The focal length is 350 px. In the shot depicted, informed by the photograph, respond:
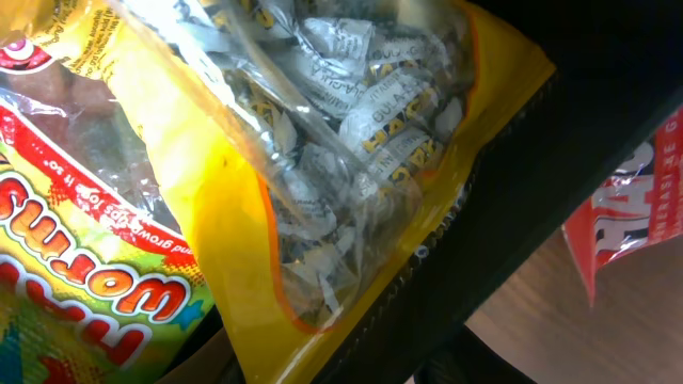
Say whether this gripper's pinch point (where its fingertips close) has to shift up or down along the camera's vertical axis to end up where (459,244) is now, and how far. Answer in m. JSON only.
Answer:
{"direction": "up", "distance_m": 0.023}

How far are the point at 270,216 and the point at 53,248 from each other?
7.5cm

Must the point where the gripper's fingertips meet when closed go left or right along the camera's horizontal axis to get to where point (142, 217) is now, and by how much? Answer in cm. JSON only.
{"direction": "left", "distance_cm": 5.6}

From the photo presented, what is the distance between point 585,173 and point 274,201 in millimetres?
59

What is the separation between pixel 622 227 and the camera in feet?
0.454

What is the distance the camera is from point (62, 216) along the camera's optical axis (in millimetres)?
97

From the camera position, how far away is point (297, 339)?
0.071 metres

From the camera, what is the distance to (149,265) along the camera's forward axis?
0.102 metres

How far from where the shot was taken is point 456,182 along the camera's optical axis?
84 mm

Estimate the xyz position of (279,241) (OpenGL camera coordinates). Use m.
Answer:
(-0.012, -0.010, -0.069)

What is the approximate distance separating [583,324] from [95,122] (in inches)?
9.16

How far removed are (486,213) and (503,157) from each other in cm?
1.4

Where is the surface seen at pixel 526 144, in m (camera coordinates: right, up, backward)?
(0.042, 0.010, -0.077)

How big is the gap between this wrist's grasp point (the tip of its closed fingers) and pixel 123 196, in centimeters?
6.9

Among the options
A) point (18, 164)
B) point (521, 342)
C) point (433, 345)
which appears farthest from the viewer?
point (521, 342)

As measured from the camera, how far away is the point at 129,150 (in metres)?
0.096

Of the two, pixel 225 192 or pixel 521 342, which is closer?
pixel 225 192

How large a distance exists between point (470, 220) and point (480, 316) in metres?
0.112

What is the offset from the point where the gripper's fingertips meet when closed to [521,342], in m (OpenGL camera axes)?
(0.095, -0.044, -0.083)

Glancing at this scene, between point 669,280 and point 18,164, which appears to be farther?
point 669,280

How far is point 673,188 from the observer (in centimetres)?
12.3

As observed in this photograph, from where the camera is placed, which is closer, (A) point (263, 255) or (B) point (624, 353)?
(A) point (263, 255)

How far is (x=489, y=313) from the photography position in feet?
0.552

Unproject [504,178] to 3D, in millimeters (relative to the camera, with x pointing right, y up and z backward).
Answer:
(37, 3, -78)

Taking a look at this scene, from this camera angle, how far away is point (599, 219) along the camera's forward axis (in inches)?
5.41

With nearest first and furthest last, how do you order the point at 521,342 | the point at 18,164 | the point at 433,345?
1. the point at 433,345
2. the point at 18,164
3. the point at 521,342
